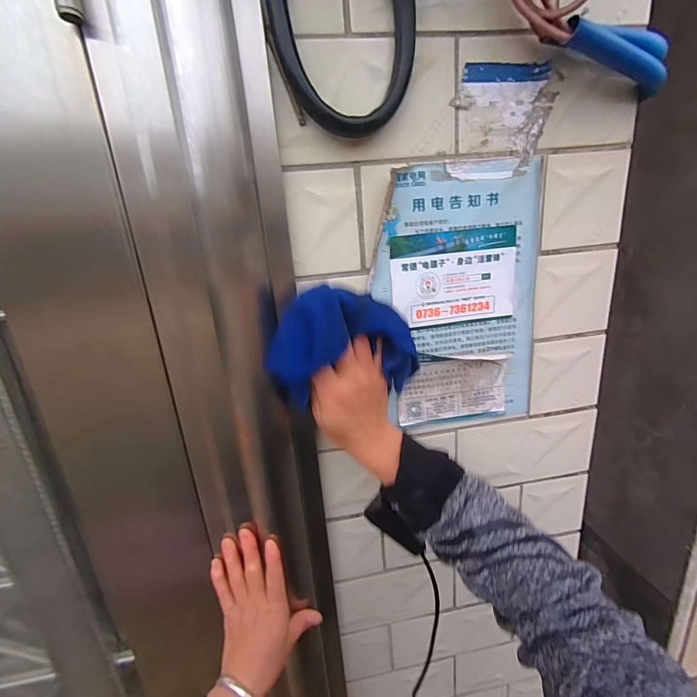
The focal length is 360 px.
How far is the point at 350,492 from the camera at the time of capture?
1.521ft

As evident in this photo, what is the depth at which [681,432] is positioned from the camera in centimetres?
118.7

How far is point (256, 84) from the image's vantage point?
11.98 inches

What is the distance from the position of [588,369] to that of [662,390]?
3.475 feet

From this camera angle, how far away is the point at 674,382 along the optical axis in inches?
46.40

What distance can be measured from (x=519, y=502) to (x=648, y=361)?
1081 mm

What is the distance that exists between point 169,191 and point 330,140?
155mm

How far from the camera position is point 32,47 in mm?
276

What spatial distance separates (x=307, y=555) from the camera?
0.45 m

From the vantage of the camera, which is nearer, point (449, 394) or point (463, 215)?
point (463, 215)

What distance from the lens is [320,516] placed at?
17.42 inches

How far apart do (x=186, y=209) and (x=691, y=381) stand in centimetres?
149.9

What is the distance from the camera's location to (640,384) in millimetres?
1260

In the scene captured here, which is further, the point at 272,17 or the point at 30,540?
the point at 30,540

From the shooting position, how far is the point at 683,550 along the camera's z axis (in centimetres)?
127.6

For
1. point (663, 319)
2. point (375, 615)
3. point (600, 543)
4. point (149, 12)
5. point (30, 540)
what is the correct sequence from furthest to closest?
point (600, 543) > point (663, 319) > point (375, 615) > point (30, 540) > point (149, 12)

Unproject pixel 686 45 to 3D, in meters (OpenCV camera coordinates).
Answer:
(1.003, -0.897, 1.063)

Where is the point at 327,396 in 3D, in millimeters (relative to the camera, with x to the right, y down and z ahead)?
(-21, 47, 352)

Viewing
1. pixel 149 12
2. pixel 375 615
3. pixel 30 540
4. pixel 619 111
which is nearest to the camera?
pixel 149 12

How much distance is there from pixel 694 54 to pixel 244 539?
5.521 ft

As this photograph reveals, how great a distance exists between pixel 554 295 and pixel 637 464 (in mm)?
1320

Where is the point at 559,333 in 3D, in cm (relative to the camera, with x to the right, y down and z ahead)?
(26.3, -1.8, 44.6)

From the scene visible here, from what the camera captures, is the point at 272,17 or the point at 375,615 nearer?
the point at 272,17
